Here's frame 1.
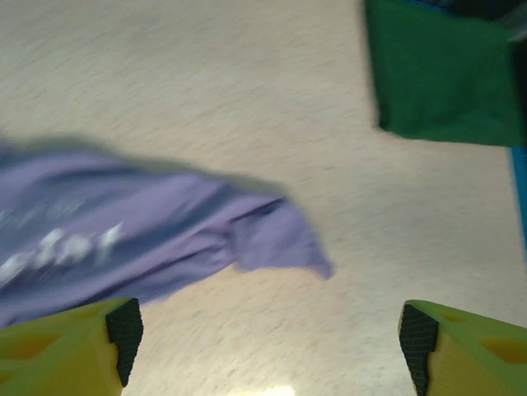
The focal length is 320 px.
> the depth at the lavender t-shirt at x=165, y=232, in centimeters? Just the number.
31.4
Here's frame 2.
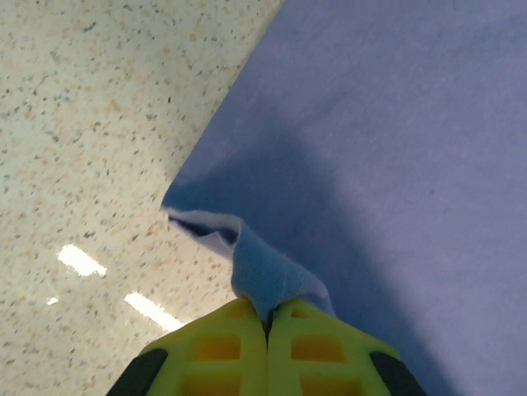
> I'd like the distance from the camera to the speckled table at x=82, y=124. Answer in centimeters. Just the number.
18.4
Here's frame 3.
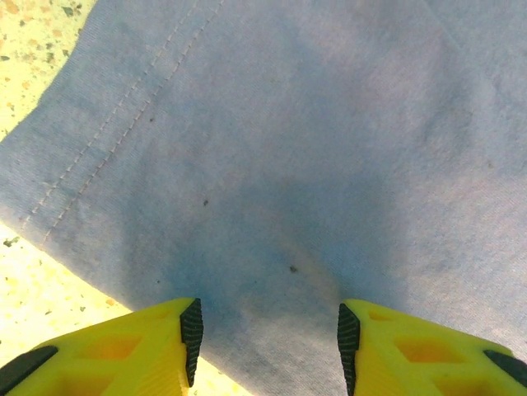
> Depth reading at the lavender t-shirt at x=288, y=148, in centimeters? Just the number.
10.1
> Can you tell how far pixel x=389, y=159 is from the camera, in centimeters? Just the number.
10.0
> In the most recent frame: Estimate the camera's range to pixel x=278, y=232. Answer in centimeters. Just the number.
10.4
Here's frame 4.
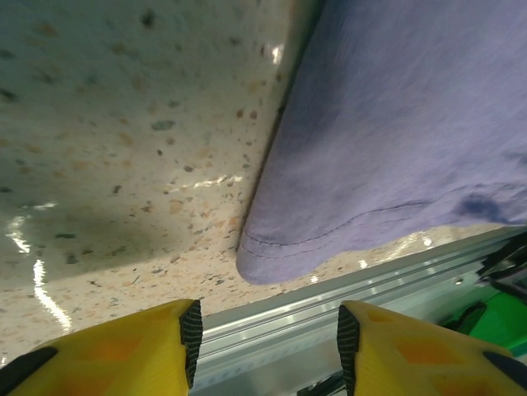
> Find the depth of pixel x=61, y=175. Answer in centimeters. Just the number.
6.3
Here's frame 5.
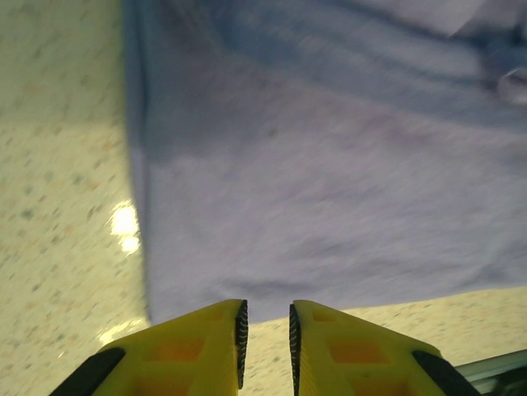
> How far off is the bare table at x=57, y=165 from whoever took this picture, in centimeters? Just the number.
13.0
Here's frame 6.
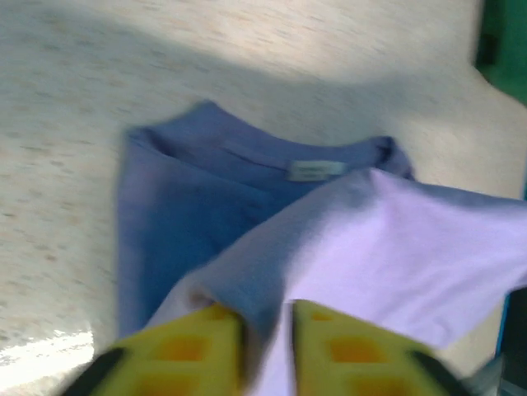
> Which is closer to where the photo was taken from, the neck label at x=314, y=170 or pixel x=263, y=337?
pixel x=263, y=337
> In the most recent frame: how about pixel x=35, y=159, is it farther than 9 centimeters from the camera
Yep.
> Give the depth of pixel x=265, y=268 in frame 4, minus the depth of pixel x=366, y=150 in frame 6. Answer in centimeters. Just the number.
-17.8
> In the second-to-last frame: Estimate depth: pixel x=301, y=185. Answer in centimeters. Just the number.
16.3
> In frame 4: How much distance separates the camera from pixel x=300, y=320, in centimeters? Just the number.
21.3
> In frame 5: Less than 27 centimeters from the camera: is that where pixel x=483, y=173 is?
Yep.
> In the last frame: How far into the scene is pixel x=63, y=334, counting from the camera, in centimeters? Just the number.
16.0
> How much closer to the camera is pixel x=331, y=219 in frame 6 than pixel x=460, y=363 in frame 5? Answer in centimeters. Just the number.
15.6
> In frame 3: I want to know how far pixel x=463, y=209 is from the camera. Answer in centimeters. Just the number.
9.9
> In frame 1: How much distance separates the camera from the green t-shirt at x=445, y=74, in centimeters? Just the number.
51.6
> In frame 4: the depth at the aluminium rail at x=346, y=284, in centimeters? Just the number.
19.7
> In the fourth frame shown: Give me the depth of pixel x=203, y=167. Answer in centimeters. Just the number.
7.6
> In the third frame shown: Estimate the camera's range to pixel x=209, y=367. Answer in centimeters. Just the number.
10.8
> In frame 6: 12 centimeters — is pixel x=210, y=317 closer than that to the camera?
Yep.
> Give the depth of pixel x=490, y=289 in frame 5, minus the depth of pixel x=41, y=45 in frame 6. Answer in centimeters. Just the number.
10.6
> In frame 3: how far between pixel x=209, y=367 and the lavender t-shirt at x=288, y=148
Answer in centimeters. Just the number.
7.8
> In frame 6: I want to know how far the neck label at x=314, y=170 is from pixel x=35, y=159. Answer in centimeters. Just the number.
17.4
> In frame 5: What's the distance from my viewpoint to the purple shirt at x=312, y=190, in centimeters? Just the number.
16.7
